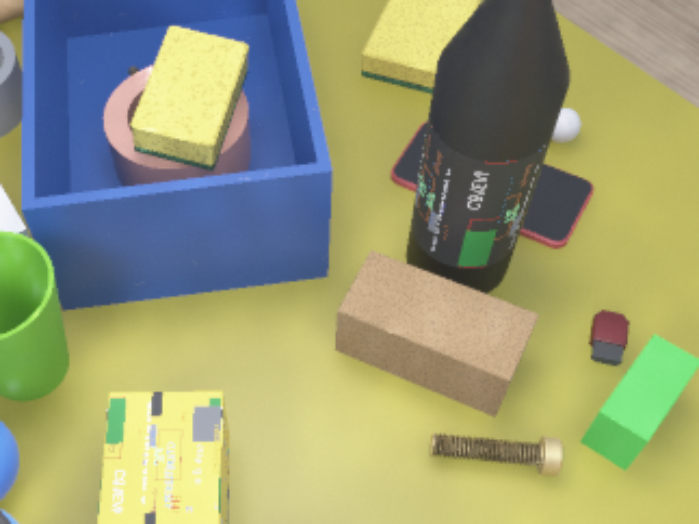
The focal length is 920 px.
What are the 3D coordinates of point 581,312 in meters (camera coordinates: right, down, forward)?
(0.165, 0.038, 0.687)

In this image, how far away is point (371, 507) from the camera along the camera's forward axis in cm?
59.3

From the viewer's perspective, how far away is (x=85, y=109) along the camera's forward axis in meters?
0.78

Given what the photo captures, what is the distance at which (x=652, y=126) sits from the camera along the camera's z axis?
794 mm

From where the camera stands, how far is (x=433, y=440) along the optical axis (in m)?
0.60

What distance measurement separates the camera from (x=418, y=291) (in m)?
0.63

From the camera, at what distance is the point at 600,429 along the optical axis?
602 mm

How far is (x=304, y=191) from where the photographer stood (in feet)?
2.00

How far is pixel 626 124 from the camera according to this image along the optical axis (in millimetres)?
795

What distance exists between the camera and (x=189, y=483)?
52.4 centimetres
